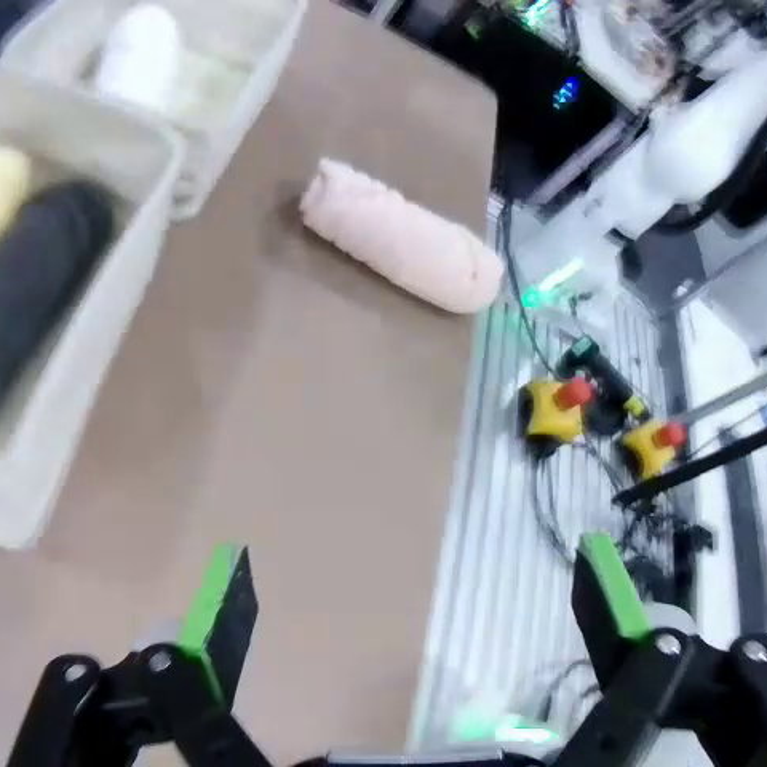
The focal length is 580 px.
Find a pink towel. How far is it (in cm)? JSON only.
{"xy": [432, 256], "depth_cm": 55.0}
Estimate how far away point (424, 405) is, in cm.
54.9
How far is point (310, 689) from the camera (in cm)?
38.7
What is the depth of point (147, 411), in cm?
40.8
